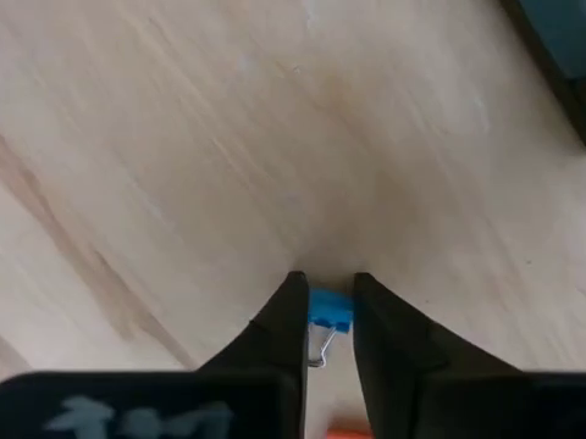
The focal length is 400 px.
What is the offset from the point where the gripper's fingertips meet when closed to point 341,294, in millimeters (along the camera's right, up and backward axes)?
(4, -2, -1)

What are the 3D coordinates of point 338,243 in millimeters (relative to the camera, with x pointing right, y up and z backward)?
(12, -6, -107)

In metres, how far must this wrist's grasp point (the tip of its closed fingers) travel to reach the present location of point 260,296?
0.020

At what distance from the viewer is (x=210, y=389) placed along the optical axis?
3.5 centimetres

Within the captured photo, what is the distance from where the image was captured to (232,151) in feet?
0.331

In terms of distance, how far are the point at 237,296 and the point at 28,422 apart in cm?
7.9

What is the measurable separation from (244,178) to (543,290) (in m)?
0.087

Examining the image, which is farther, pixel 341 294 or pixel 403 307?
pixel 341 294

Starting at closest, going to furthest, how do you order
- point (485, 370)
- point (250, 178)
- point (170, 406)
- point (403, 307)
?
1. point (170, 406)
2. point (485, 370)
3. point (403, 307)
4. point (250, 178)

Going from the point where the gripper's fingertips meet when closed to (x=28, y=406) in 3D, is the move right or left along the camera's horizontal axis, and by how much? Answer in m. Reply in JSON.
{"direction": "left", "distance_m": 0.034}

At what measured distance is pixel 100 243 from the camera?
0.110 metres

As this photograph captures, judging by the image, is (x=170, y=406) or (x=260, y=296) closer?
(x=170, y=406)

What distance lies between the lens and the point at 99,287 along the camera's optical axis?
115 mm

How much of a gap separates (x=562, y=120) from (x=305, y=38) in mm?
64

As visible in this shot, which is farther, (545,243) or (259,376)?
(545,243)

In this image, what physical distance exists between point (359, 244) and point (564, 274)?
0.184ft

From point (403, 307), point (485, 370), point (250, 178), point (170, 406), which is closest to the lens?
point (170, 406)

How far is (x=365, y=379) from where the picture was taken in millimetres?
87

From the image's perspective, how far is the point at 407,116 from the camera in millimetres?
96

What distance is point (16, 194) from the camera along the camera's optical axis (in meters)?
0.107

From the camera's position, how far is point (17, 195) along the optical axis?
107 mm

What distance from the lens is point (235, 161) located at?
10.2cm

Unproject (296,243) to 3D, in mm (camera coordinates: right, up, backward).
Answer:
(1, -7, -108)

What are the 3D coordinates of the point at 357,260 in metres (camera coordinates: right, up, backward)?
(0.018, -0.011, -0.108)

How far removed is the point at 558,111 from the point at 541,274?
0.043 m
